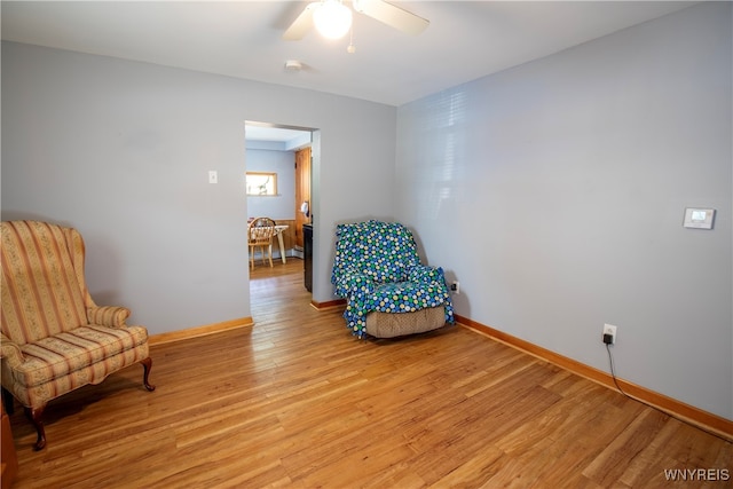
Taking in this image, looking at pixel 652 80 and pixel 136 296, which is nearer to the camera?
pixel 652 80

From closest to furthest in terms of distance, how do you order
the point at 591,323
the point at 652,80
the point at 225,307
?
the point at 652,80
the point at 591,323
the point at 225,307

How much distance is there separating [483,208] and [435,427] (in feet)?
6.08

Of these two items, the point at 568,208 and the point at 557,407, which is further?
the point at 568,208

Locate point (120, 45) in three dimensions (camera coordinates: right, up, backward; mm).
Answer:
(-1652, 1340, -2287)

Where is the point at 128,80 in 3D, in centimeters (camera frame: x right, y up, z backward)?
(-178, 122, -254)

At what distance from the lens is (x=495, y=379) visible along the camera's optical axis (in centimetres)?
234

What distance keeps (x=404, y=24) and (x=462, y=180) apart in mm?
1773

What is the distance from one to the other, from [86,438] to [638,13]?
372cm

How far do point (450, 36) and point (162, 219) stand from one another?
2538mm

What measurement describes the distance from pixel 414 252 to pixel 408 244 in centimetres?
10

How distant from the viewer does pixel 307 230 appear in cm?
421

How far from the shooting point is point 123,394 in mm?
2129

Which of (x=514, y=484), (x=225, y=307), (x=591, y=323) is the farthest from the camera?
(x=225, y=307)

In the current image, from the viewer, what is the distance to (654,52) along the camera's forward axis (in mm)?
1960

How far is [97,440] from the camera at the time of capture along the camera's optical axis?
68.3 inches

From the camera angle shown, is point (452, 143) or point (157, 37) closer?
point (157, 37)

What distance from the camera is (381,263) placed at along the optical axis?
3350mm

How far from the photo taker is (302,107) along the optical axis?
3289 mm

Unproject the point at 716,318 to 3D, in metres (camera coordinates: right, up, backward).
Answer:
(1.88, -0.40, -1.83)

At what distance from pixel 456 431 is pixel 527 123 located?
223cm

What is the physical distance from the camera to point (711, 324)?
1.85 m

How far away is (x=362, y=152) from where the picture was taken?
147 inches
